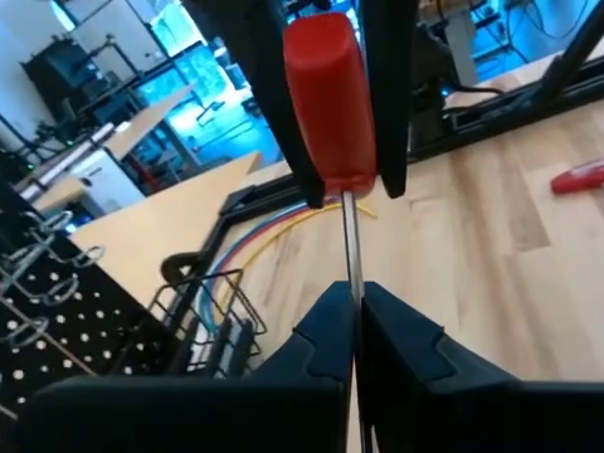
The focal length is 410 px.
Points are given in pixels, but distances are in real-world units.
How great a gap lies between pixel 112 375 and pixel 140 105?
4.052 meters

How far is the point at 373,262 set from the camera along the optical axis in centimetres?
45.1

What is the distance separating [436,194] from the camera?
485 millimetres

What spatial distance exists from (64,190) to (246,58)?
2.369m

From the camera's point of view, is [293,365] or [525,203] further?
[525,203]

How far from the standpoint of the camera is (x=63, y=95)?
3.816 metres

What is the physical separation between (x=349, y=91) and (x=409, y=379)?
0.053 meters

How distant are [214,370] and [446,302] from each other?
0.223m

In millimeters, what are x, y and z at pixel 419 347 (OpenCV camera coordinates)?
(20, 20, 67)

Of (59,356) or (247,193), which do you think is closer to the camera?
(59,356)

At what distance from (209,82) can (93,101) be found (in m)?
1.067

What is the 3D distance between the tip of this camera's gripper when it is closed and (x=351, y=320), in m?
0.029

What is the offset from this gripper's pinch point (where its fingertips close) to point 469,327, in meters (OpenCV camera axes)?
(0.124, 0.063, 0.220)

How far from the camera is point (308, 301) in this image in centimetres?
45.6

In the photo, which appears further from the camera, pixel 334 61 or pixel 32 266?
pixel 32 266

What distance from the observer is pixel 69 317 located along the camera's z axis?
0.342m

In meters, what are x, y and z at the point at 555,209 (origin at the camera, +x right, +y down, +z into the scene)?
(0.241, -0.016, 0.375)

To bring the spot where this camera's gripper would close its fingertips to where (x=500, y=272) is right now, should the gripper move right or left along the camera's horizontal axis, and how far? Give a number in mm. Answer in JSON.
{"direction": "right", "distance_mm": 162}

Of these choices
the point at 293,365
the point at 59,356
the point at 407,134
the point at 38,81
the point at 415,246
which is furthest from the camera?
the point at 38,81

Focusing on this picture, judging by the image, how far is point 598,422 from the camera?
1.35 inches

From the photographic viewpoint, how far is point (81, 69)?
3829mm

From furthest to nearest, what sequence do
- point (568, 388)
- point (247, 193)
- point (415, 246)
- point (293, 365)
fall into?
point (247, 193) → point (415, 246) → point (293, 365) → point (568, 388)

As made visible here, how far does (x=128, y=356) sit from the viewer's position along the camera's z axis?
1.239ft

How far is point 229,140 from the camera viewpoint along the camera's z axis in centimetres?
383.3

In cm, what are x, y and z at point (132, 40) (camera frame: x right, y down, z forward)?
(-156.7, -172.4, 384.1)

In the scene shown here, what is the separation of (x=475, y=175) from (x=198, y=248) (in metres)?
0.477

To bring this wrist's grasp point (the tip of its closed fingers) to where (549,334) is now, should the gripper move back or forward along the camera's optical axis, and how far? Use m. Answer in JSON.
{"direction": "forward", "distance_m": 0.182}
